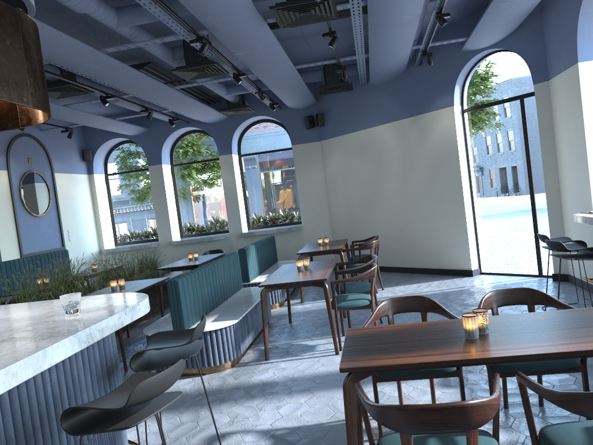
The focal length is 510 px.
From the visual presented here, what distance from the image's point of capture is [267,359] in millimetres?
5137

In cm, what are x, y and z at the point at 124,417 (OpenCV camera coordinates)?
(-69, 78, 205)

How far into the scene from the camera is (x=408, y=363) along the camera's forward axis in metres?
2.34

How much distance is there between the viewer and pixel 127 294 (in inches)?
127

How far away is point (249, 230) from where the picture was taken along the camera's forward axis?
11.2m

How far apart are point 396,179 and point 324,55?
247 cm

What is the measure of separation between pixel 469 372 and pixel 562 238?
2428 mm

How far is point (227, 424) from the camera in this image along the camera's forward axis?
12.3 ft

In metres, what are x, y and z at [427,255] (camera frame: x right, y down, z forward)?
(2.23, 0.56, 8.77)

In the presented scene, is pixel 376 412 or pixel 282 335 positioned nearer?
pixel 376 412

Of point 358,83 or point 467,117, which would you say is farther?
point 358,83

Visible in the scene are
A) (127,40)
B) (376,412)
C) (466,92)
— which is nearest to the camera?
(376,412)

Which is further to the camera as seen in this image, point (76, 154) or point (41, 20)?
point (76, 154)

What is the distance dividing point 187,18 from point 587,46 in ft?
15.2

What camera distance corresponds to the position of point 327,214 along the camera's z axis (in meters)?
10.7

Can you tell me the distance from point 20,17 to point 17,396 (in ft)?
6.09

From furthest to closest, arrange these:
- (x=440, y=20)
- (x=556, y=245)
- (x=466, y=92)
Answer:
(x=466, y=92)
(x=440, y=20)
(x=556, y=245)

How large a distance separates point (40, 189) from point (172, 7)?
594cm

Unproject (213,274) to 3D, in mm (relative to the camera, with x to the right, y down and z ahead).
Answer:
(-947, 597, 5851)

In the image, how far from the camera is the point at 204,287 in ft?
18.1

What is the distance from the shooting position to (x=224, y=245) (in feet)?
36.4

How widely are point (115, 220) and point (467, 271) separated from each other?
313 inches

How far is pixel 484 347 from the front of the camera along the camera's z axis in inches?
95.5
